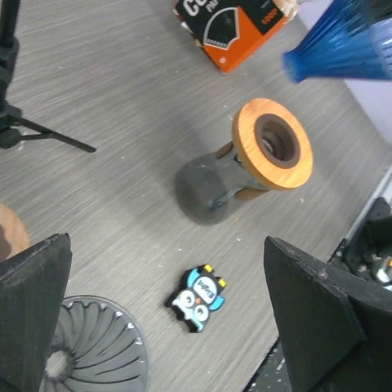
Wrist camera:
How far is the fingertip position from the smoky grey ribbed dripper seen at (90,346) in cm? Answer in JSON.
Answer: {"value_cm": 20.4}
